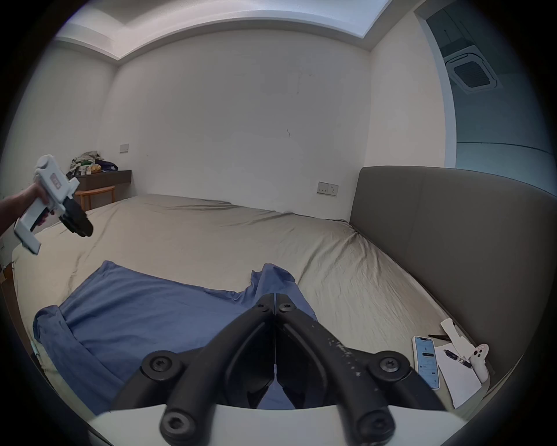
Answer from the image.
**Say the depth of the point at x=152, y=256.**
Around 45.3 centimetres.

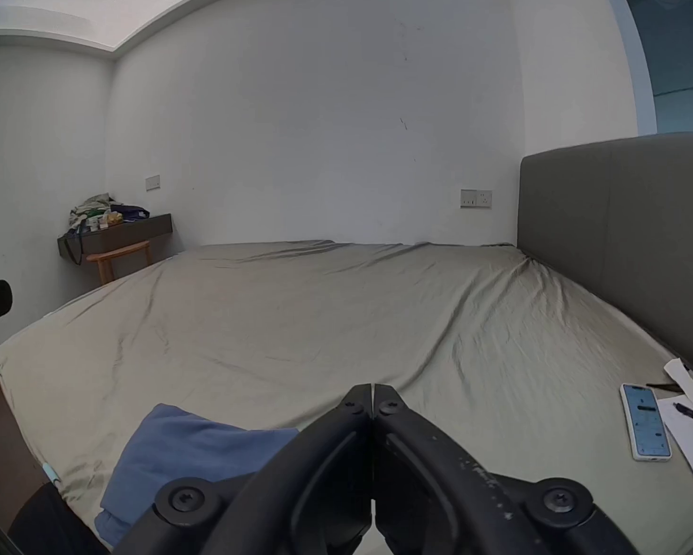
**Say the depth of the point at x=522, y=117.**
Around 106.9 centimetres.

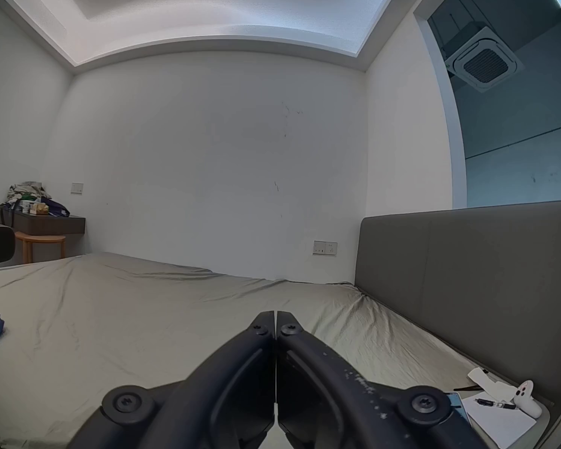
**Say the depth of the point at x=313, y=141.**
Around 150.2 centimetres.

